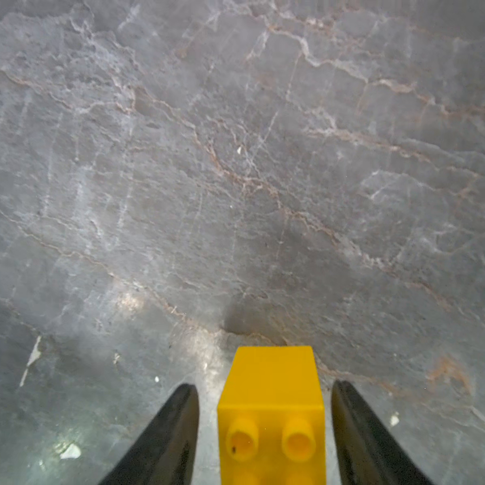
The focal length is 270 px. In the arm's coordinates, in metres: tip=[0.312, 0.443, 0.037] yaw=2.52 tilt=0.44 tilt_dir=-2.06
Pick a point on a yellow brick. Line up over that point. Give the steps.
Yellow brick: pixel (272, 374)
Where the gripper would land: (266, 396)
Gap right in the image ≈ 0.003 m
Gap up in the image ≈ 0.007 m
Image right, in the arm's axes = (cos(yaw), sin(yaw)) = (cos(2.52), sin(2.52)) = (-0.813, 0.582)
Image up, in the arm's axes = (-sin(yaw), cos(yaw)) = (-0.582, -0.813)
Move = gap right × image right + gap up × image up = 0.003 × (-0.813, 0.582) + 0.007 × (-0.582, -0.813) = (-0.007, -0.004) m
Target = tip + move = (0.312, 0.443) + (-0.007, -0.004) = (0.305, 0.439) m
Distance to move = √((-0.007)² + (-0.004)²) = 0.008 m
Lined up to begin with (within 0.02 m)? 0.008 < 0.02, so yes
